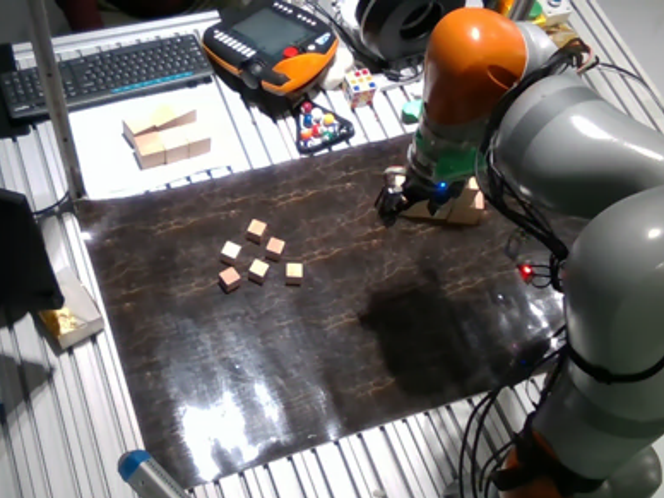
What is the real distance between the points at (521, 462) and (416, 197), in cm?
47.7
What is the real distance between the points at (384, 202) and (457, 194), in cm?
13.8
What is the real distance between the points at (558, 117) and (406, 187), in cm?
41.4
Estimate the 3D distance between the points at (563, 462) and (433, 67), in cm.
51.8
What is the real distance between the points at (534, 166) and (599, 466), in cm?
34.9
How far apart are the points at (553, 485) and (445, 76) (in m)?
0.521
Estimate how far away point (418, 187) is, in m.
1.212
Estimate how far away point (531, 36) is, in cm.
100.0
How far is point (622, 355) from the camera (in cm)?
76.2
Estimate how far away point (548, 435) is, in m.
0.926
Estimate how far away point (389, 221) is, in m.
1.307
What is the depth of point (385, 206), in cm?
125.1
